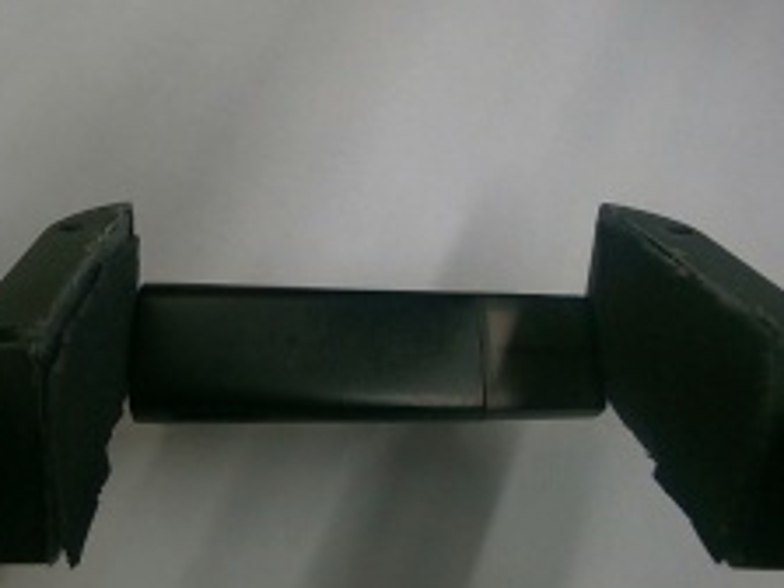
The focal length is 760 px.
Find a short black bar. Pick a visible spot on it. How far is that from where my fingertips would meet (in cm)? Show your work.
Where the fingertips would meet: at (366, 253), depth ≈ 11.2 cm
Short black bar: at (250, 355), depth ≈ 8.3 cm
Forward = object depth − fingertip depth = 8.3 − 11.2 = -2.9 cm
Right of the fingertips ≈ -1.5 cm
Down from the fingertips ≈ 0.9 cm
Straight-line distance = √(forward² + right² + down²) = √((-2.9)² + (-1.5)² + 0.9²) = 3.4 cm
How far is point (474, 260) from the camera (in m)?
0.13
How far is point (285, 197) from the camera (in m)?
0.14
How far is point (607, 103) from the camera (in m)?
0.15
